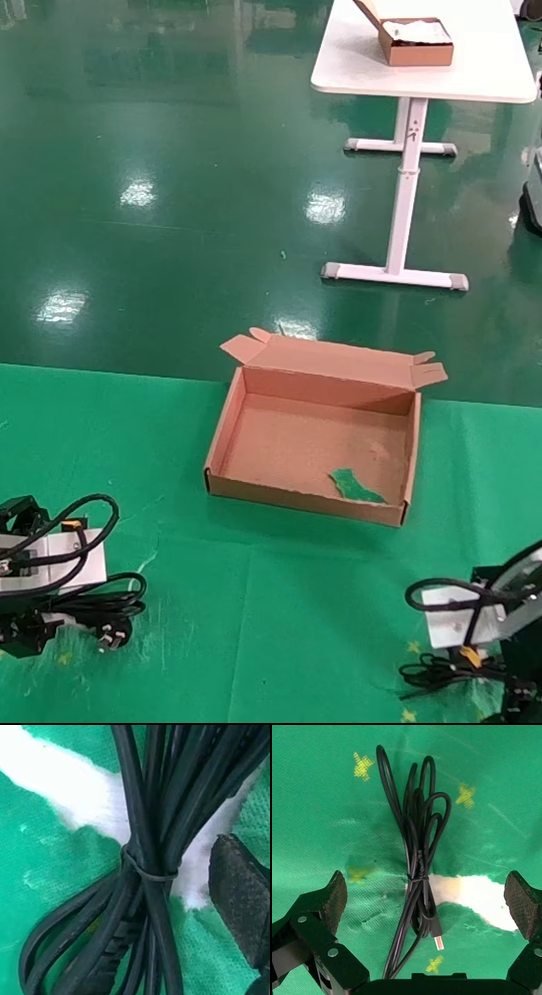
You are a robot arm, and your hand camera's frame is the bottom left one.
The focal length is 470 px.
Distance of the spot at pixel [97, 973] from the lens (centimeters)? 18.4 cm
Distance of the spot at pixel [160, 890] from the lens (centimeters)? 16.3 cm
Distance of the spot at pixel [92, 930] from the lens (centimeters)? 18.4 cm
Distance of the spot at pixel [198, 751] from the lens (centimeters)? 13.4 cm
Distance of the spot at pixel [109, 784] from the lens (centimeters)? 17.4 cm
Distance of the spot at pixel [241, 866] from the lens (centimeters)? 14.6 cm
